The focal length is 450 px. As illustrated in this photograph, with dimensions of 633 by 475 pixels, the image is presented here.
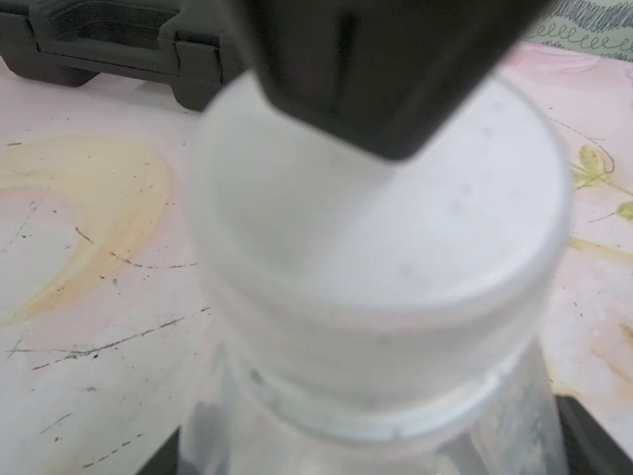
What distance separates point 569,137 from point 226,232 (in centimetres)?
32.4

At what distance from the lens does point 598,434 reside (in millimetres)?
78

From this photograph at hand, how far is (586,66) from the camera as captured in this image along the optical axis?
14.18 inches

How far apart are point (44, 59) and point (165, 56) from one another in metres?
0.115

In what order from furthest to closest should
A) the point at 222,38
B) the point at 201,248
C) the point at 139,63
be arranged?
the point at 139,63, the point at 222,38, the point at 201,248

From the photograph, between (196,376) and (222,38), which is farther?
(222,38)

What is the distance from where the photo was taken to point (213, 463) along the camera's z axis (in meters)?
0.082

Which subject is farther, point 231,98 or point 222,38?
point 222,38

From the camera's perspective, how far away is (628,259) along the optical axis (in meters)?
0.233

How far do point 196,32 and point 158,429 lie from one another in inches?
8.92

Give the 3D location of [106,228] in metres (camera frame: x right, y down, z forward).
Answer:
(-0.120, -0.007, 0.287)

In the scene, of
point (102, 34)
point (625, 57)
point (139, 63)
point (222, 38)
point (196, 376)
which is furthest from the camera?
point (625, 57)

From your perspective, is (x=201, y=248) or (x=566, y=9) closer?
(x=201, y=248)

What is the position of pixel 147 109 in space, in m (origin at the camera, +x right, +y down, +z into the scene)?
(-0.129, -0.096, 0.364)

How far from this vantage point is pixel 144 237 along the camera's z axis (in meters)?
0.279

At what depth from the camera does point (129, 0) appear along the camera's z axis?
0.354 m

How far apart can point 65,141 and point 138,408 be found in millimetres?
211

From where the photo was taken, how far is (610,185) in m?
0.269

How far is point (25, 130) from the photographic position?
1.176ft

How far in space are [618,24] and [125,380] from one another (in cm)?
51.7

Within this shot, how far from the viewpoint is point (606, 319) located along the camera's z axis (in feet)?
0.701

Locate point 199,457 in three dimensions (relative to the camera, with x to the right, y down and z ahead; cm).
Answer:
(-1.9, 3.5, 8.8)

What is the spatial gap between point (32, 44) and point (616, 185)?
0.437 m
